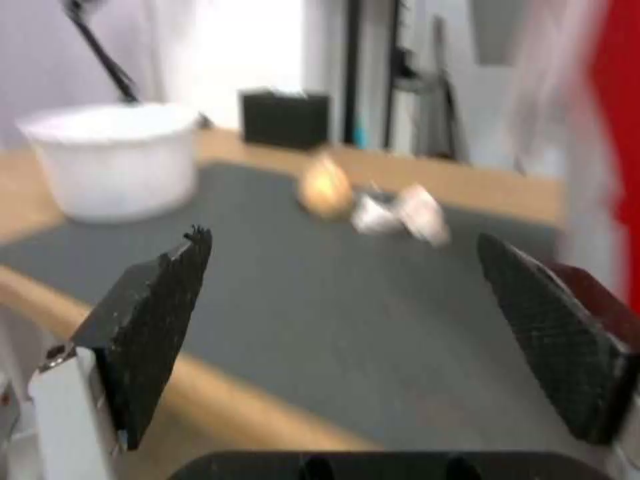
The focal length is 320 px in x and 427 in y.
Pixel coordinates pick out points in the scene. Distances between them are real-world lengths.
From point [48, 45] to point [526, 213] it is 134.2 centimeters.
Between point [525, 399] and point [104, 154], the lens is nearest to point [525, 399].
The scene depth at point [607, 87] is 19.5 centimeters.
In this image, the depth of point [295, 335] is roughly 28.8 centimeters.
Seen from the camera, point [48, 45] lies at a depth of 100.4 centimeters.
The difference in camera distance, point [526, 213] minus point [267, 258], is 12.4 centimeters.
